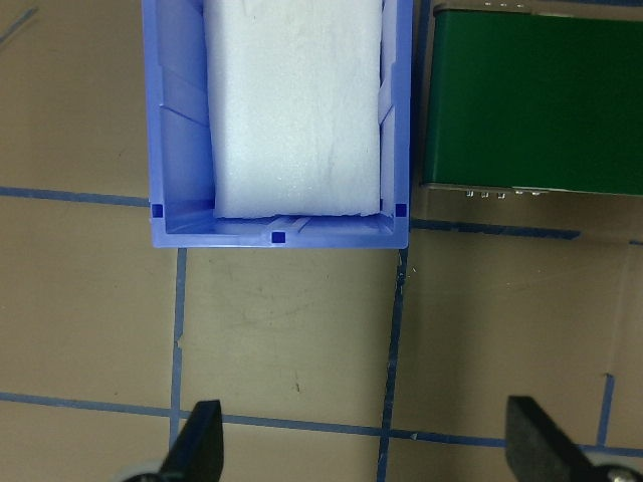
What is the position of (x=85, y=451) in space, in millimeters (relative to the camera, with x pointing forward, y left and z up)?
(536, 278, -245)

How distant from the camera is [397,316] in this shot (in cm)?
50.5

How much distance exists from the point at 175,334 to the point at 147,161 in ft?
0.628

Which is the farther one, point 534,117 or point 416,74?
point 416,74

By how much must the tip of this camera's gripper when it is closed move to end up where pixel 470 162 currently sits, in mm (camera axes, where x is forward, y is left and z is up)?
(253, -117, 128)

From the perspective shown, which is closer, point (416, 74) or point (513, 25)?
point (513, 25)

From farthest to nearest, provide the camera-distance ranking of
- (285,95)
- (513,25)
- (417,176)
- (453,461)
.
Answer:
1. (453,461)
2. (417,176)
3. (285,95)
4. (513,25)

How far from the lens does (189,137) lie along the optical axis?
1.358 feet

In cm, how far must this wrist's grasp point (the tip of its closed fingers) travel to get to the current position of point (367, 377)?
36.7

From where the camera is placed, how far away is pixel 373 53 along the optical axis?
0.446 metres

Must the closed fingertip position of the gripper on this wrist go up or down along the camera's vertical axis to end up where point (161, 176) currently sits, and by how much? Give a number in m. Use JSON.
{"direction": "up", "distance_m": 0.108}

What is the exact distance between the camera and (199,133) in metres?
0.436

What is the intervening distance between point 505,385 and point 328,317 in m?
0.210

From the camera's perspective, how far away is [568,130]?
1.339 ft

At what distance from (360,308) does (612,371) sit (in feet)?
0.933

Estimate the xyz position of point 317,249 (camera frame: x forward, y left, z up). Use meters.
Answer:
(0.497, 0.008, -0.010)

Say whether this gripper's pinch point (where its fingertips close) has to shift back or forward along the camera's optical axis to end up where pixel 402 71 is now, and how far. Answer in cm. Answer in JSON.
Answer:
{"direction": "forward", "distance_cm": 19.0}

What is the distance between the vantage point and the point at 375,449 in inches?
20.66

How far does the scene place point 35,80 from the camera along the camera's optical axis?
0.485m

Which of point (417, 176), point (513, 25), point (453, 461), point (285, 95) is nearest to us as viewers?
point (513, 25)

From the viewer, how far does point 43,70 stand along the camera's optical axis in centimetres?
48.3

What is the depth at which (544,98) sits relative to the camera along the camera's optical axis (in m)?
0.406

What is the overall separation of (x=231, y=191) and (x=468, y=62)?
0.248 m

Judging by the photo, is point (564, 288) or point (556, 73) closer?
point (556, 73)

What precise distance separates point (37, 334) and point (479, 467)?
0.519 m

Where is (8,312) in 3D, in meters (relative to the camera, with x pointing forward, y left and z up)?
(0.517, 0.355, -0.081)

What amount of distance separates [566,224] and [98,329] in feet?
1.701
